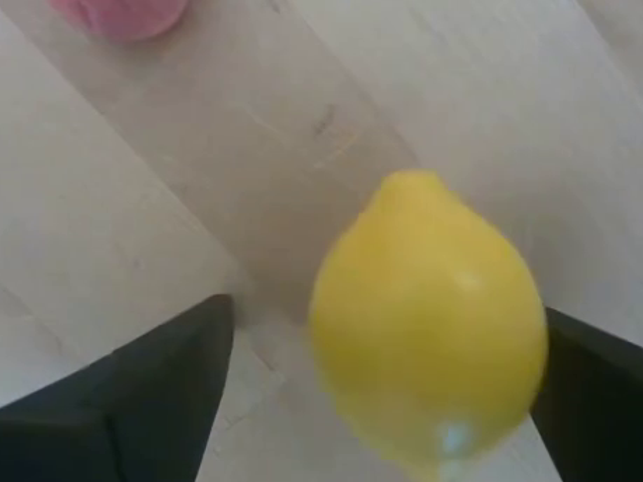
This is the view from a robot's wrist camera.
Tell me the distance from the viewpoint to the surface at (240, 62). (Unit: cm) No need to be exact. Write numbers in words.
Ten centimetres

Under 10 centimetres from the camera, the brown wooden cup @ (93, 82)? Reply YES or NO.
No brown wooden cup in this image

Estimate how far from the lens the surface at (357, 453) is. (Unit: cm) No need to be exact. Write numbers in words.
Eleven centimetres

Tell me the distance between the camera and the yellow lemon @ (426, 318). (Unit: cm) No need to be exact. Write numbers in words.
Seven centimetres

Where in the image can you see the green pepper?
No green pepper visible

